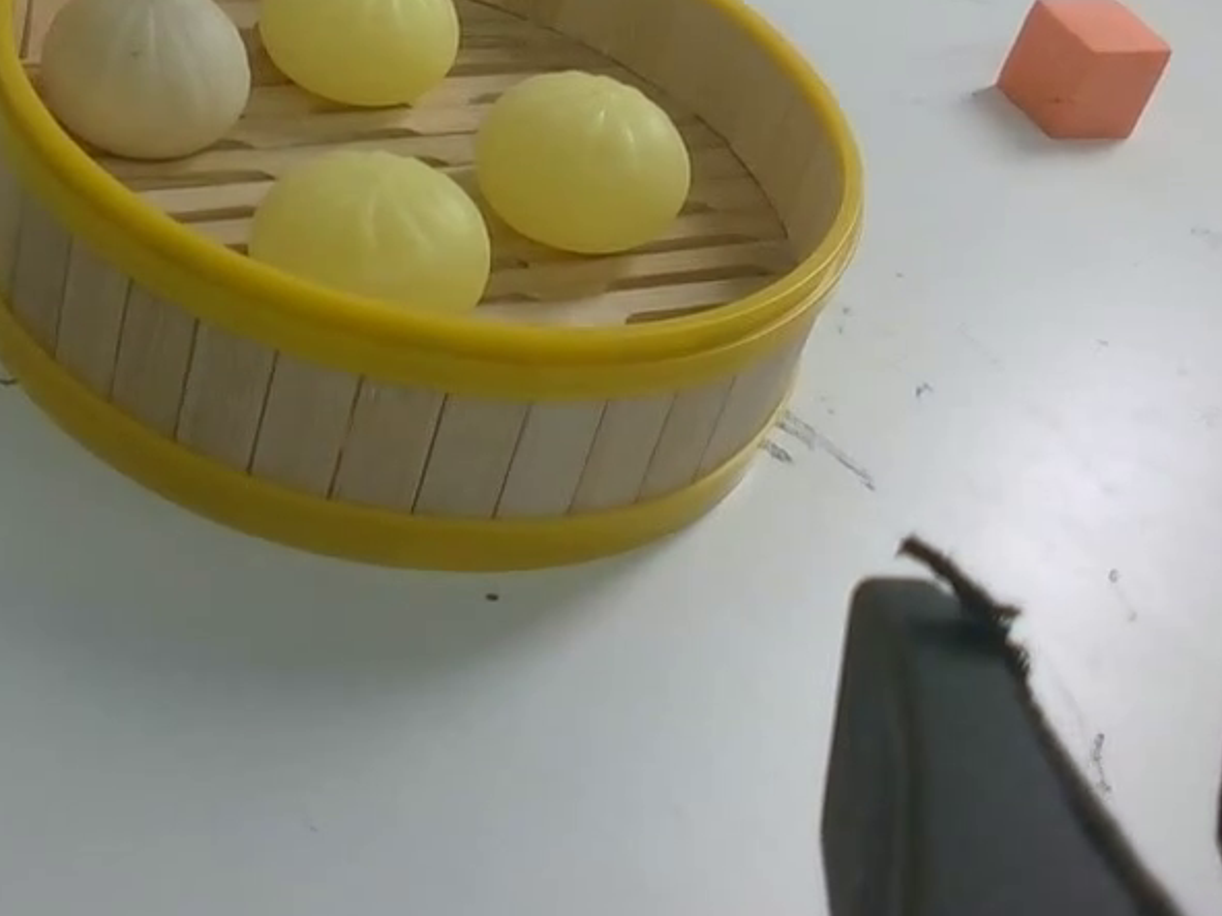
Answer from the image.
If you counted objects on each side of the photo's vertical midline, which side's count, left or right, would include the orange cube seen at (1088, 54)?
right
For someone behind the camera facing the same way, is the orange cube seen at (1088, 54) on their right-hand side?
yes
